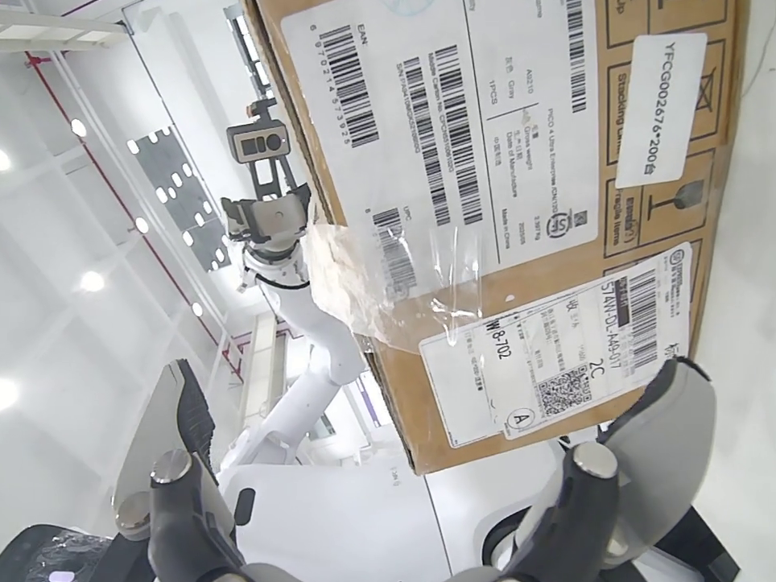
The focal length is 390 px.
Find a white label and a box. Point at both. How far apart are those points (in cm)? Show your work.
White label: pixel (666, 63), depth: about 12.7 cm
Box: pixel (444, 45), depth: about 11.7 cm
Offset in the image plane: about 8.2 cm
Depth offset = 12.7 - 11.7 = 1.0 cm
Total distance = sqrt(offset in the image plane^2 + depth offset^2) = sqrt(8.2^2 + 1.0^2) = 8.3 cm
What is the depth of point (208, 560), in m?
0.065
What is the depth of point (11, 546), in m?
0.570
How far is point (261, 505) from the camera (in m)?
0.550
